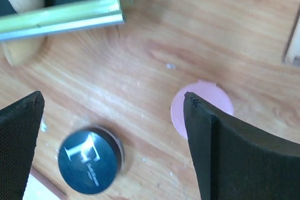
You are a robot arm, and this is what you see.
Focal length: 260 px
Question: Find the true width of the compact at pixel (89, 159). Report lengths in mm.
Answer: 68 mm

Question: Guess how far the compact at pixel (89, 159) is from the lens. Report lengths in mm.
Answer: 249 mm

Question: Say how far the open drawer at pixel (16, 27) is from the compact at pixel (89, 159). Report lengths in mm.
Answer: 140 mm

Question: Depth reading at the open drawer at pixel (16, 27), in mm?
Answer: 224 mm

